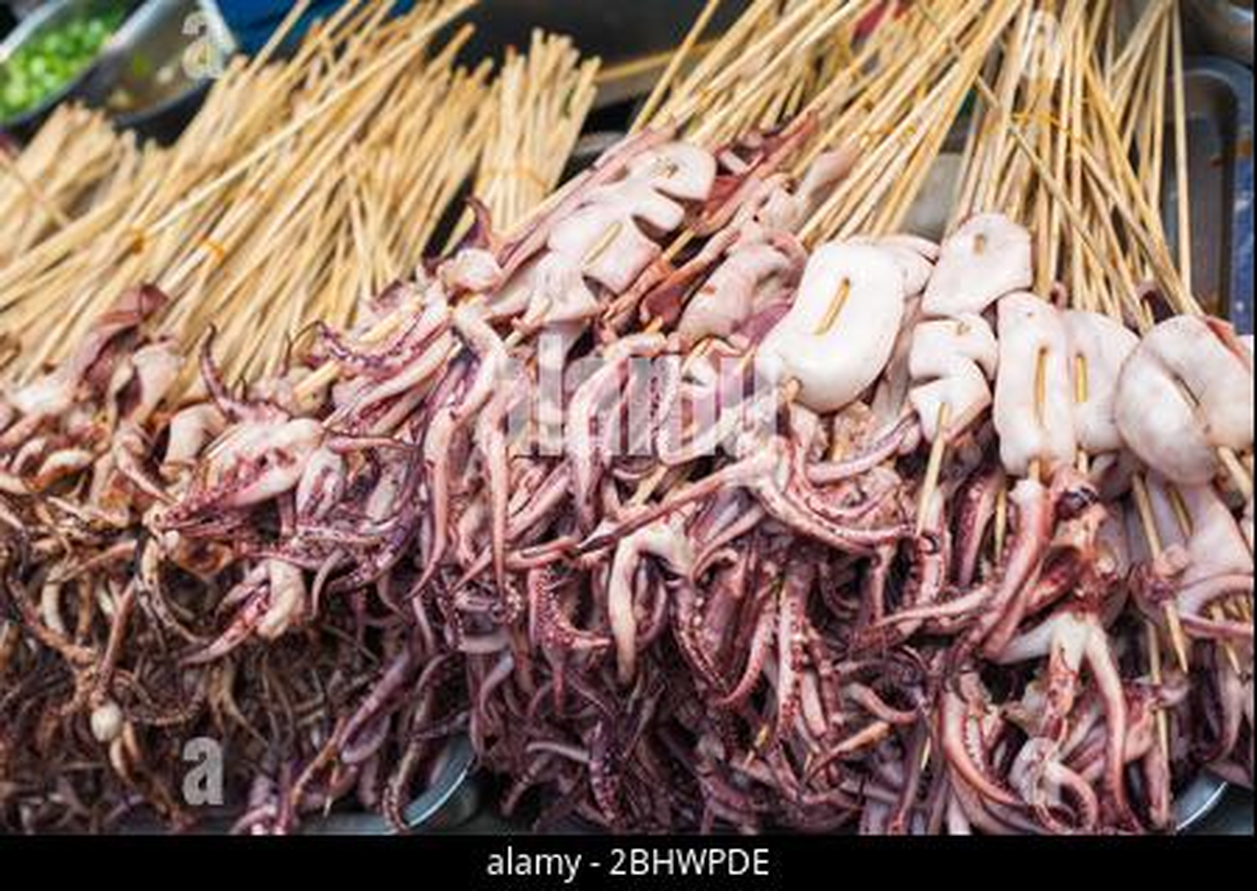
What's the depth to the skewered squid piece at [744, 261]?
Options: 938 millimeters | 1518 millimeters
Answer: 938 millimeters
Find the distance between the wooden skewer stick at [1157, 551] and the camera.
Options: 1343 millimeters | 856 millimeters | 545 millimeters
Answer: 856 millimeters
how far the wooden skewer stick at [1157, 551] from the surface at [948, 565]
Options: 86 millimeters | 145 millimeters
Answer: 86 millimeters
